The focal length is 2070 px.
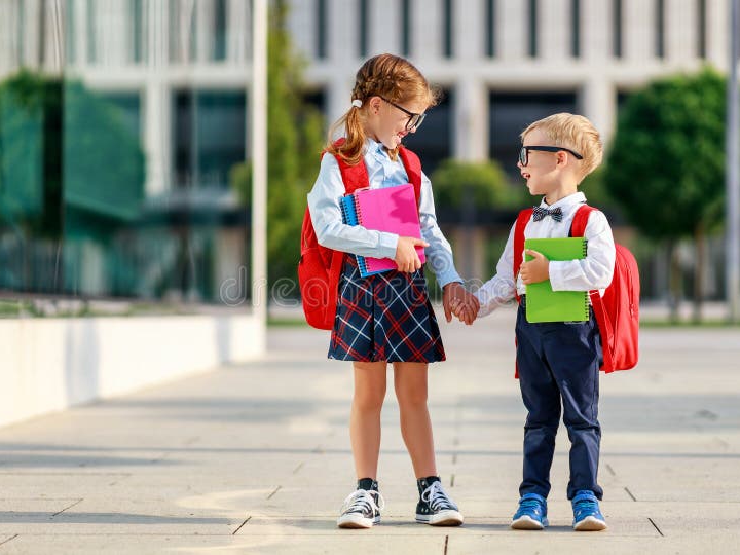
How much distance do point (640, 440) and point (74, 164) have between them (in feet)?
19.9

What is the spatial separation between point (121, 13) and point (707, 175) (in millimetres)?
35746

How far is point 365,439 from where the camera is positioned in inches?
291

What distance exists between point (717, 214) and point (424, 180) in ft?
158

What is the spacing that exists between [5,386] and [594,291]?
248 inches

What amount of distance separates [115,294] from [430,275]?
145ft

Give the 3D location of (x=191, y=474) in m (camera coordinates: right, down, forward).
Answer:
(-0.83, 0.92, 9.62)

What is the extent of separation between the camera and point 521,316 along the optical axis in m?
7.27

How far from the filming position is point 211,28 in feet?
86.2

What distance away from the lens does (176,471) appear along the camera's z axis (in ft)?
32.2

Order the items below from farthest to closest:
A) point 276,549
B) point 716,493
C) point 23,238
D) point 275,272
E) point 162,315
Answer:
1. point 275,272
2. point 162,315
3. point 23,238
4. point 716,493
5. point 276,549

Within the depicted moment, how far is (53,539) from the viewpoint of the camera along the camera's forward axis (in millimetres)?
6830

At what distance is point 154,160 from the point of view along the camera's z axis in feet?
71.4

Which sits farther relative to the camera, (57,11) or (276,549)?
(57,11)

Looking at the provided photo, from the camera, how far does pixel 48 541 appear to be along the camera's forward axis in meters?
6.77

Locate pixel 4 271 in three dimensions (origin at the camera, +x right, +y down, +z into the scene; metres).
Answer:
(-2.54, -0.04, 14.36)

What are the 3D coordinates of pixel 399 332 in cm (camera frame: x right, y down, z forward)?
(10, 19, 723)

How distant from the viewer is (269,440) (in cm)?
1198

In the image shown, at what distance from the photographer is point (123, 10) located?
65.4 ft

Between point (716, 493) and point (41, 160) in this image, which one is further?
point (41, 160)

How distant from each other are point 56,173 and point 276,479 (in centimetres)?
678

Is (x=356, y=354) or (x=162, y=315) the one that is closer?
(x=356, y=354)

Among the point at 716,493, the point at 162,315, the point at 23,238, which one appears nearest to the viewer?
the point at 716,493
